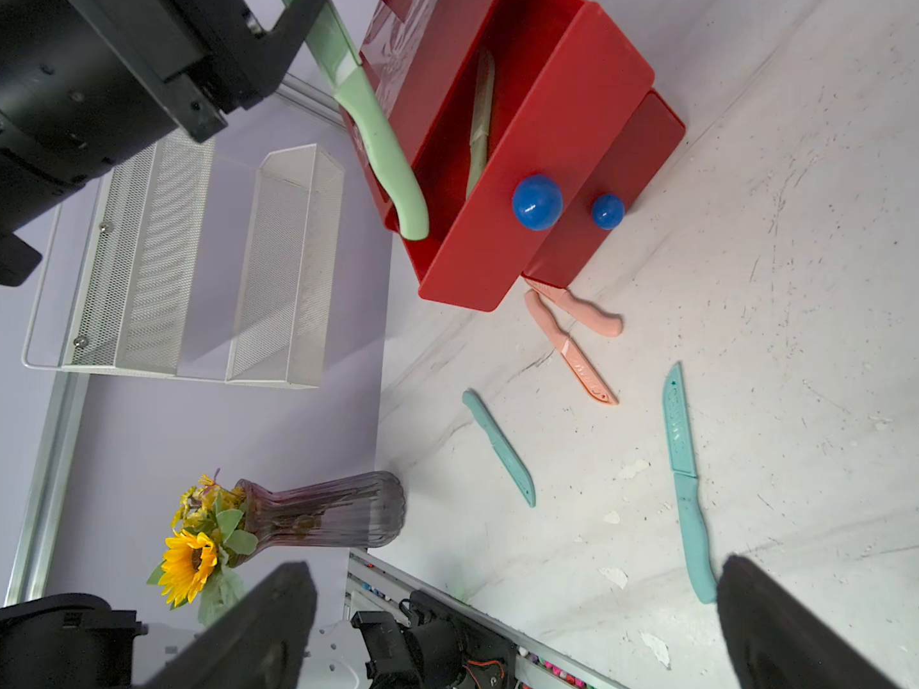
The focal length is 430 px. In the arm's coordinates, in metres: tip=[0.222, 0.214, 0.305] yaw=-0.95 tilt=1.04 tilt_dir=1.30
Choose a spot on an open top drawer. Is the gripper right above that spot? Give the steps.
Open top drawer: at (566, 114)
Where the gripper would land: (833, 509)
Gap right in the picture ≈ -0.054 m
Gap up in the picture ≈ 0.206 m
Picture right, in the arm's axes = (cos(yaw), sin(yaw)) = (cos(-0.95), sin(-0.95)) = (0.582, -0.813)
Picture up, in the arm's axes = (-sin(yaw), cos(yaw)) = (0.813, 0.582)
Move = gap right * picture right + gap up * picture up = -0.054 * (0.582, -0.813) + 0.206 * (0.813, 0.582) = (0.136, 0.164) m
Goal = tip + move = (0.222, 0.214) + (0.136, 0.164) = (0.358, 0.378) m
Distance to move = sqrt(0.136^2 + 0.164^2) = 0.213 m
Lined up (within 0.02 m)? 0.213 >= 0.02, so no
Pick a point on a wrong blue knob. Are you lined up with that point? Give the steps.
Wrong blue knob: at (608, 212)
Where the gripper would land: (833, 509)
Gap right in the picture ≈ -0.122 m
Gap up in the picture ≈ 0.236 m
Picture right, in the arm's axes = (cos(yaw), sin(yaw)) = (cos(-0.95), sin(-0.95)) = (0.582, -0.813)
Picture up, in the arm's axes = (-sin(yaw), cos(yaw)) = (0.813, 0.582)
Move = gap right * picture right + gap up * picture up = -0.122 * (0.582, -0.813) + 0.236 * (0.813, 0.582) = (0.121, 0.237) m
Goal = tip + move = (0.222, 0.214) + (0.121, 0.237) = (0.343, 0.451) m
Distance to move = sqrt(0.121^2 + 0.237^2) = 0.266 m
Lined up (within 0.02 m)? 0.266 >= 0.02, so no
